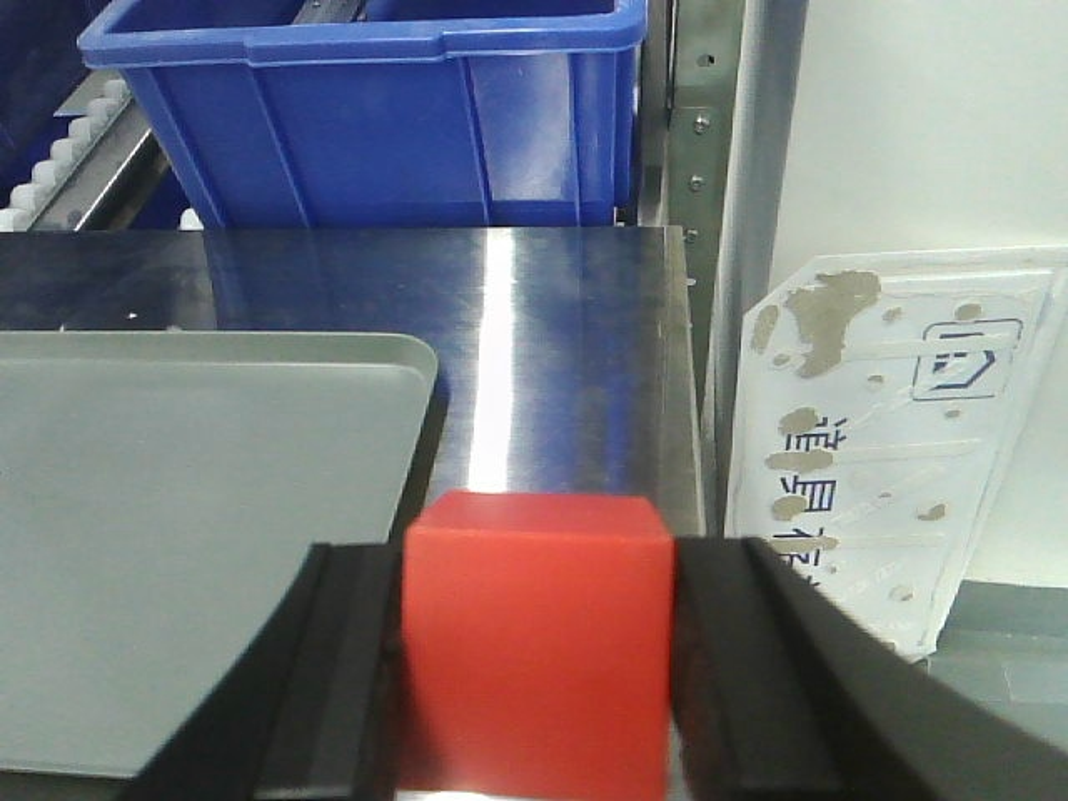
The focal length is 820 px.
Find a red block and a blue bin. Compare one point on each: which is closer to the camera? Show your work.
Red block: pixel (536, 608), depth ≈ 9.8 cm
Blue bin: pixel (431, 112), depth ≈ 52.6 cm
Comparison: 9.8 < 52.6
Closer to the camera: red block
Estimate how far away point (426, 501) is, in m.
0.382
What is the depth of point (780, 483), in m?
0.975
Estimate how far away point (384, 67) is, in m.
0.506
